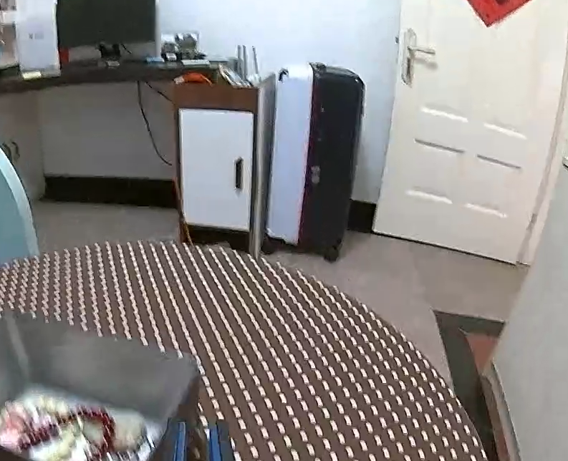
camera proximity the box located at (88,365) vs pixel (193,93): the box located at (88,365)
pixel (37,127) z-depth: 2.25 metres
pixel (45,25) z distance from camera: 1.91 metres
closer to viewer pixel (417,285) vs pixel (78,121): pixel (417,285)
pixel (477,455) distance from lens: 0.27 metres
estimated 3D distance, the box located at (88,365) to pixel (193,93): 1.38 metres
